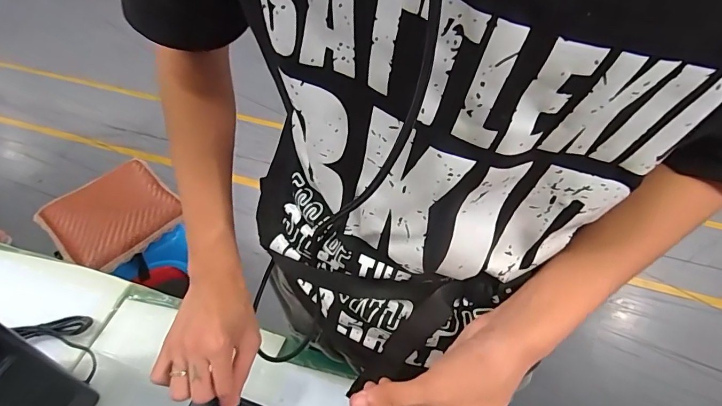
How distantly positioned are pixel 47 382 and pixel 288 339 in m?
0.32

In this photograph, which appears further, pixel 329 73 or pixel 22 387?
pixel 22 387

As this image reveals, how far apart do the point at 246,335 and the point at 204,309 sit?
54 mm

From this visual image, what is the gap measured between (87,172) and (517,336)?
2354 millimetres

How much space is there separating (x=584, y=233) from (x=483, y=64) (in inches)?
7.54

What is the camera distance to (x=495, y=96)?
0.699 ft

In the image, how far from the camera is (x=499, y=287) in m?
0.36

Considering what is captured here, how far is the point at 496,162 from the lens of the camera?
9.78 inches

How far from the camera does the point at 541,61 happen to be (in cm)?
19.6

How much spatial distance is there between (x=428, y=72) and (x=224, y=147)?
11.85 inches

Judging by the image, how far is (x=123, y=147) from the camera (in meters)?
2.04

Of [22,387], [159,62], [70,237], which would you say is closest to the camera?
[159,62]

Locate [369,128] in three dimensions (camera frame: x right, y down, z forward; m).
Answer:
(0.005, -0.048, 0.276)

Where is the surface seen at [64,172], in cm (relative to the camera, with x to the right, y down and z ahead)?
(-142.5, -14.5, 206.0)

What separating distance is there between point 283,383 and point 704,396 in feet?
6.36

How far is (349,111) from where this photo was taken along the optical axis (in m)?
0.28

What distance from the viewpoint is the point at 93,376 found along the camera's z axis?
0.63m

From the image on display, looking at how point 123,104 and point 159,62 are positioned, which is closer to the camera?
point 159,62

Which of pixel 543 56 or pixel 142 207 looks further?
pixel 142 207

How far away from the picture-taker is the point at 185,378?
0.40m

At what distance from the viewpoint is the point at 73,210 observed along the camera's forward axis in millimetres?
1104

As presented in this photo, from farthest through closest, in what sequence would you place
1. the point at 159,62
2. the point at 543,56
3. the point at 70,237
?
1. the point at 70,237
2. the point at 159,62
3. the point at 543,56

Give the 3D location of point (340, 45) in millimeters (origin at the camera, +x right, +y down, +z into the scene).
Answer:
(-12, -90, 245)
